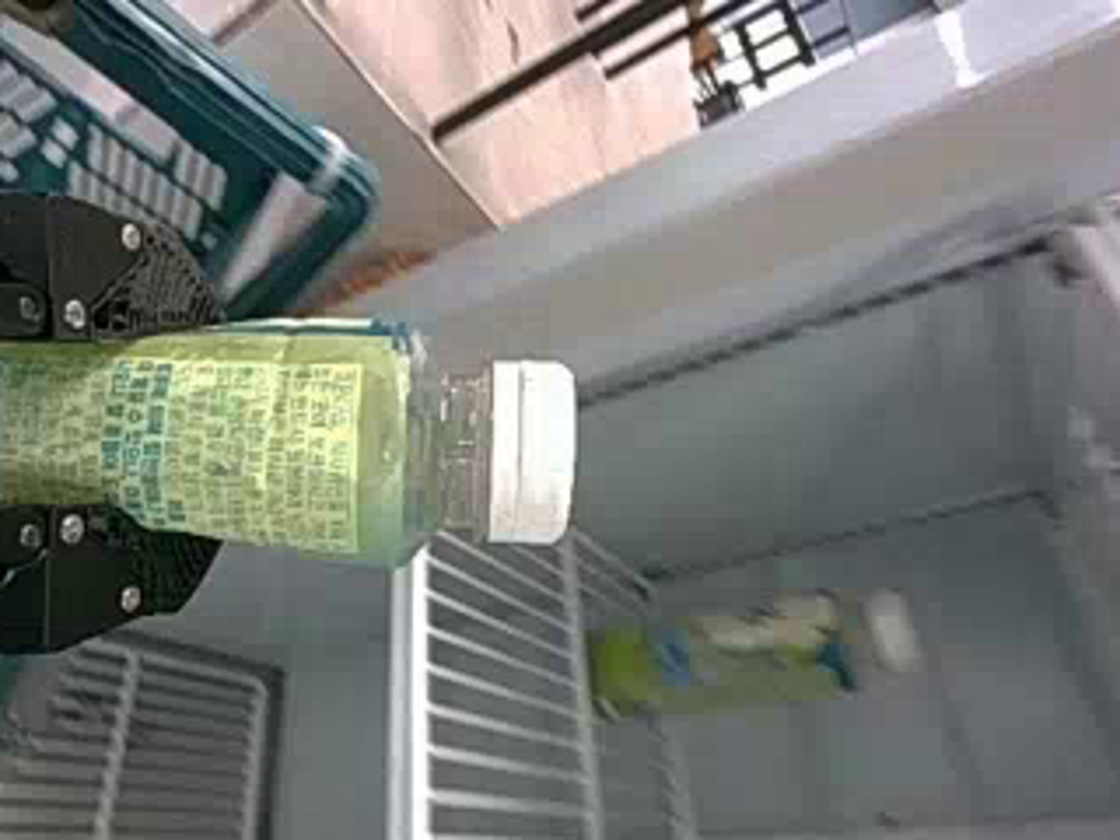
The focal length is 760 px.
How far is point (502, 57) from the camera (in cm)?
169.1
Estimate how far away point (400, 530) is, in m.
0.137
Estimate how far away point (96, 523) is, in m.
0.138
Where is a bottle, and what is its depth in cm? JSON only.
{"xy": [267, 432], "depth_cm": 13.1}
